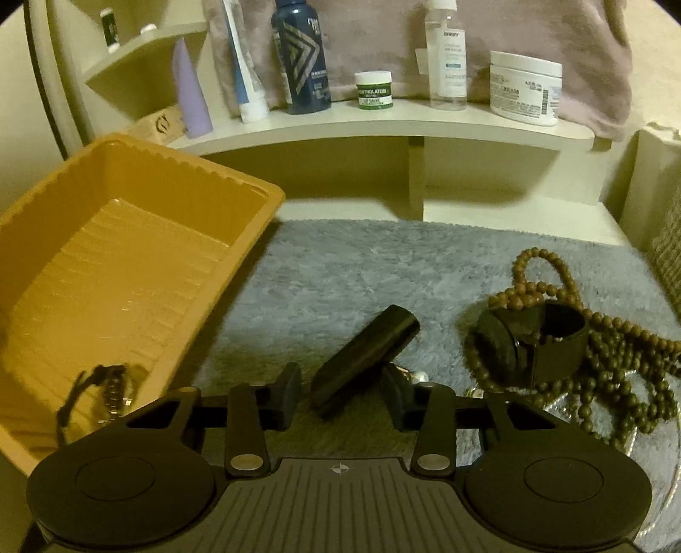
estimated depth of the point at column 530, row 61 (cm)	15
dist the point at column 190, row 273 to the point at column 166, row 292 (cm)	3
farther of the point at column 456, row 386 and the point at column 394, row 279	point at column 394, row 279
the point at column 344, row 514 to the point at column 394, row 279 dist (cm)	19
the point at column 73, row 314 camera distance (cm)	19
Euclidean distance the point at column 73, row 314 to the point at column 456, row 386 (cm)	27
